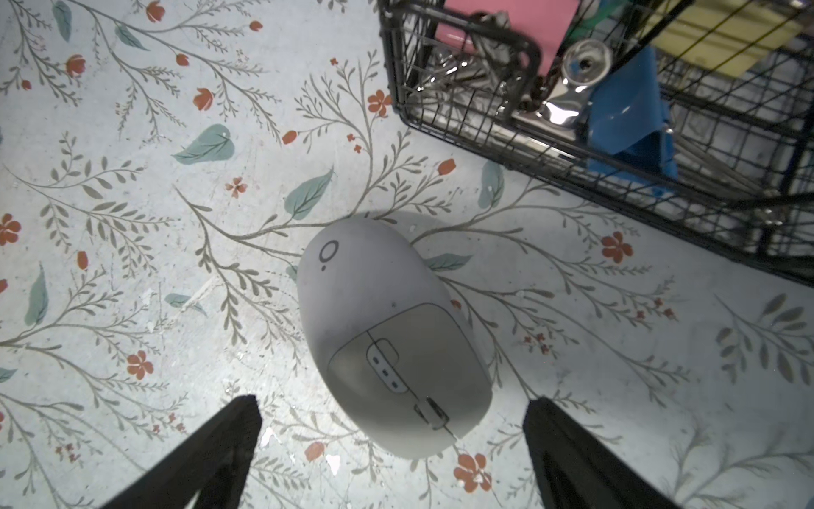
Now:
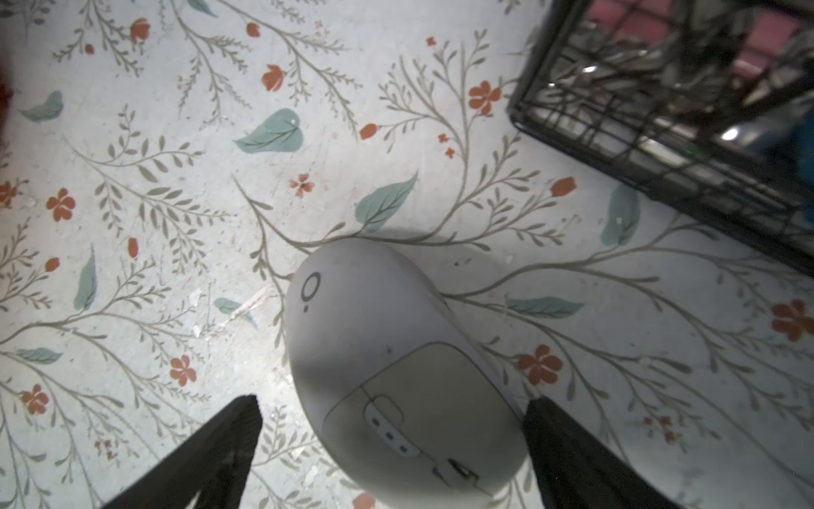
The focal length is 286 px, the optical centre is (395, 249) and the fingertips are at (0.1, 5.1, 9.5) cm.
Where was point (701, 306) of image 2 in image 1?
[554, 246]
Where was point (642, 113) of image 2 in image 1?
[493, 106]
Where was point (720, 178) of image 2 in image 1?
[548, 149]
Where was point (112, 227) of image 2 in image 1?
[60, 243]
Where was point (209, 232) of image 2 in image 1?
[155, 237]
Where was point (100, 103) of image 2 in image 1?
[40, 133]
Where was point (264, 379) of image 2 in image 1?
[217, 359]
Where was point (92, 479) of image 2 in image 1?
[56, 485]
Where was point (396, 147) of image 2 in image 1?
[313, 148]
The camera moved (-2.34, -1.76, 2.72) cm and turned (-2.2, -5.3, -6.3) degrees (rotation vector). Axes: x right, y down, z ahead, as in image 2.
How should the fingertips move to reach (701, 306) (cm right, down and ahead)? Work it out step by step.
In image 1: (554, 246)
Lens distortion: small
With the camera's turn undone = (554, 246) rotated by (2.2, 5.3, 6.3) degrees = (591, 255)
Parallax in x = 591 - 701 = -110 px
Pixels from centre = 591 - 395 = 196 px
Depth = (focal length * move right - pixels from centre * move ahead) / parallax = (286 * (-2.34) - 196 * 2.72) / (-110) = (-669.24 - 533.12) / (-110) = -1202.36 / (-110) = 10.9 cm
Right of the camera ~ 11.7 cm
Down from the camera ~ 2.0 cm
Offset = (right, down, depth) - fingertips = (11.7, 2.0, 10.9) - (0.1, 5.1, 9.5) = (11.6, -3.1, 1.4) cm
Between the fingers? no
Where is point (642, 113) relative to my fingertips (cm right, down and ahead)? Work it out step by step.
In image 1: (493, 106)
Lens distortion: small
With the camera's turn undone = (493, 106) rotated by (2.2, 5.3, 6.3) degrees = (543, 100)
Parallax in x = 543 - 642 = -99 px
Pixels from centre = 543 - 395 = 148 px
Depth = (focal length * move right - pixels from centre * move ahead) / parallax = (286 * (-2.34) - 148 * 2.72) / (-99) = (-669.24 - 402.56) / (-99) = -1071.8 / (-99) = 10.8 cm
Right of the camera ~ 9.4 cm
Down from the camera ~ -4.8 cm
Offset = (right, down, depth) - fingertips = (9.4, -4.8, 10.8) - (0.1, 5.1, 9.5) = (9.3, -9.9, 1.3) cm
Between the fingers? no
